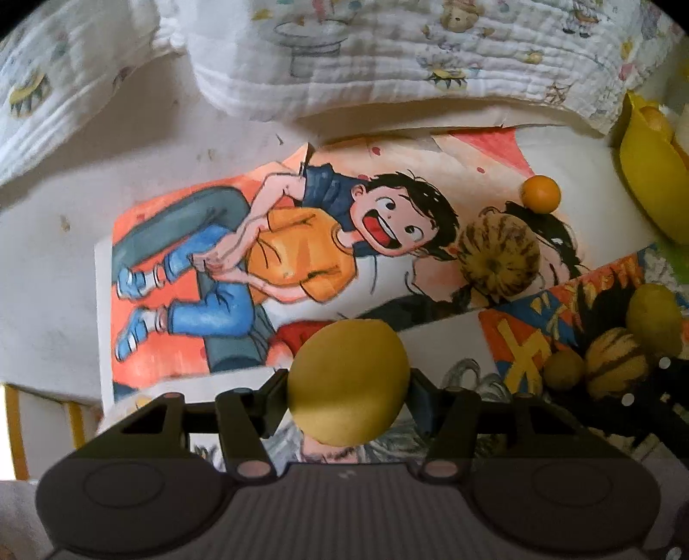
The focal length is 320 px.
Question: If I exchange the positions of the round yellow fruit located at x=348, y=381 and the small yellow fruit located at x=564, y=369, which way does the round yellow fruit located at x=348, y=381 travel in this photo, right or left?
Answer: right

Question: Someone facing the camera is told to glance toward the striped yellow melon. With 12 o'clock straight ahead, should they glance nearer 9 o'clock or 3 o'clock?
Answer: 9 o'clock

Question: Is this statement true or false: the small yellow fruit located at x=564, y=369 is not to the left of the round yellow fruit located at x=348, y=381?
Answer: true

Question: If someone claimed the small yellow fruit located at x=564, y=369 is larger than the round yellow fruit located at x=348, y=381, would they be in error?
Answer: yes

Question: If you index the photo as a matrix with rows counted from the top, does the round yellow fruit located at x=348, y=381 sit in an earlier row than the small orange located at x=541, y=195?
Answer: no

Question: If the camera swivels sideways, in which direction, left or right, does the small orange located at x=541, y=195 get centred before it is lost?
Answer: right

